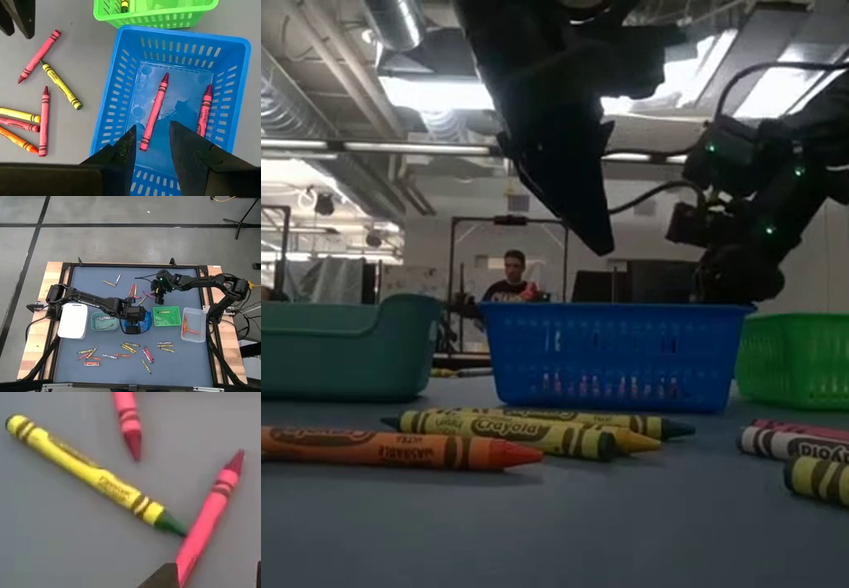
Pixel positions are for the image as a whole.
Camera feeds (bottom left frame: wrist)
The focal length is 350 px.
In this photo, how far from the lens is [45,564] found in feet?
0.478

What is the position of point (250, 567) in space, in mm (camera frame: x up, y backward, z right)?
(-32, -136, 50)

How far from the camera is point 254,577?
0.135 m

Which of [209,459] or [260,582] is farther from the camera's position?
[209,459]

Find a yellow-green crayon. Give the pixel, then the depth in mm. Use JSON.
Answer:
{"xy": [91, 472], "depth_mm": 151}

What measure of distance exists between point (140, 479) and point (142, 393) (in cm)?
4.3

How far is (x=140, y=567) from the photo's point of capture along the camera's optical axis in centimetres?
14.1

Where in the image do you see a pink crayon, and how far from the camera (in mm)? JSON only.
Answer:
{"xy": [209, 515], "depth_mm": 139}

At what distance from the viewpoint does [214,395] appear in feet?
0.540

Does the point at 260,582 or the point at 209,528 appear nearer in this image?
the point at 260,582

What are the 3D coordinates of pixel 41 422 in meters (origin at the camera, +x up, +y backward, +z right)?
(0.030, -0.168, -0.039)

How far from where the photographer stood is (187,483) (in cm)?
15.1

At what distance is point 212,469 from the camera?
152 mm

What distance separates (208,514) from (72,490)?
0.059 metres

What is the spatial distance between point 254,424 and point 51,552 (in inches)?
4.19

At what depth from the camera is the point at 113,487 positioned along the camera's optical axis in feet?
0.483

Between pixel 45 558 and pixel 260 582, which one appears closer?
pixel 260 582

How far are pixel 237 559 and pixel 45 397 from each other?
114 millimetres

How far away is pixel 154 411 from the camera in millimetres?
165
